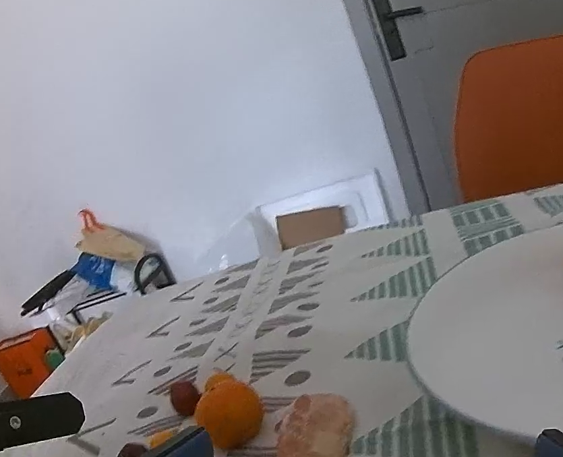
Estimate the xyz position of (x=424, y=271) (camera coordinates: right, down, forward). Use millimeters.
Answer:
(115, 34, 395)

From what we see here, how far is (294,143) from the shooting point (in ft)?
5.790

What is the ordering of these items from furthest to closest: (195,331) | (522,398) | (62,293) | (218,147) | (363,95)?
(62,293)
(218,147)
(363,95)
(195,331)
(522,398)

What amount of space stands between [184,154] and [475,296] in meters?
1.696

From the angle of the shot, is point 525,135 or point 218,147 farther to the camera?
point 218,147

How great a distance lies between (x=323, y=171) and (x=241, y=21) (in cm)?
61.8

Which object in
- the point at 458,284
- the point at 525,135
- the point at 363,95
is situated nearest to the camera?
the point at 458,284

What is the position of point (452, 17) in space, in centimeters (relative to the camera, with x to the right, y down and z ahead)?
(52.1, -71.1, 148.0)

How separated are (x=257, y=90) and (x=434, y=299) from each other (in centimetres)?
155.3

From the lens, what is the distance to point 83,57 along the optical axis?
1.849m

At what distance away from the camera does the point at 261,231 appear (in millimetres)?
1781

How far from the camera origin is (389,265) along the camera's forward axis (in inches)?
17.01

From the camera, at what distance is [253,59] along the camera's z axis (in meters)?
1.700

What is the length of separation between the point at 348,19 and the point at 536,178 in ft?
3.666

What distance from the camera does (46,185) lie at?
207.7 cm

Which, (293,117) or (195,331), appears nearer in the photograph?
(195,331)

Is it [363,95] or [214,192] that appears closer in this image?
[363,95]

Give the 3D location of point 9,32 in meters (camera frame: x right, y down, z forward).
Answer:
(-1.234, -0.908, 1.887)

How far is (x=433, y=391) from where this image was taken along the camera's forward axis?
205 mm

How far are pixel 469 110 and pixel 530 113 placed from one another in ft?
0.318

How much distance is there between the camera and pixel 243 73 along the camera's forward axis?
1728mm

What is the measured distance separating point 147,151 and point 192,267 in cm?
49.9

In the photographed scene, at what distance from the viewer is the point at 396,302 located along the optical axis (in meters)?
0.363
